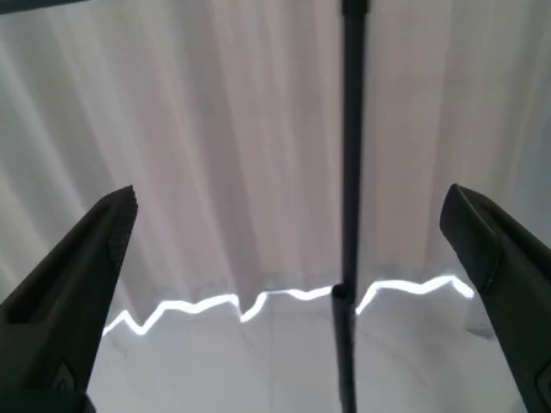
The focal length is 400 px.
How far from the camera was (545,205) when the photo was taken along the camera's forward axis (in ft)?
3.90

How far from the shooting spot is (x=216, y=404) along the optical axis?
3.577 feet

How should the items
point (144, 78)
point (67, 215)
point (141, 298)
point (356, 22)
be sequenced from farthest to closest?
point (141, 298), point (67, 215), point (144, 78), point (356, 22)

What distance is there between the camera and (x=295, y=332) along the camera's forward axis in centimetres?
125.9

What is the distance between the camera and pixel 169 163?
105.9cm

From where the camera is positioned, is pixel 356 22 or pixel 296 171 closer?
pixel 356 22

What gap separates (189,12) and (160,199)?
19.54 inches

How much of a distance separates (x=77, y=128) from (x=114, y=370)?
28.71 inches

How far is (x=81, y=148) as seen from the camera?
1010 millimetres

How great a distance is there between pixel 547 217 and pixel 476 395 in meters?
0.56

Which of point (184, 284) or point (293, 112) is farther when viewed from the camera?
point (184, 284)

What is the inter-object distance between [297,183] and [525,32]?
0.64 m

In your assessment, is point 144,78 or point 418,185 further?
point 418,185

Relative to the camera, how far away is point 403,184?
3.769ft

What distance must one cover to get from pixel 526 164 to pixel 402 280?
0.51 metres

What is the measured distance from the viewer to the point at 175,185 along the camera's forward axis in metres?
1.10

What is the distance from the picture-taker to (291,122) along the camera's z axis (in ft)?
3.39

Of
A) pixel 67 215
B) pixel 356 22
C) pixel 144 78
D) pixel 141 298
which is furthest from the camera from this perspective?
pixel 141 298

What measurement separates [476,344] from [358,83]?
109.5 cm

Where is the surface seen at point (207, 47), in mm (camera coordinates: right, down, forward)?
(-157, -363, 913)

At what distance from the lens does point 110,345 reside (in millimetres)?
1267

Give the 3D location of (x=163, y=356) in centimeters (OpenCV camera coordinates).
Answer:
(-34.9, 46.6, 121.9)

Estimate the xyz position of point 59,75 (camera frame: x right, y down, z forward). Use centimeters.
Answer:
(-50.3, -30.4, 90.7)
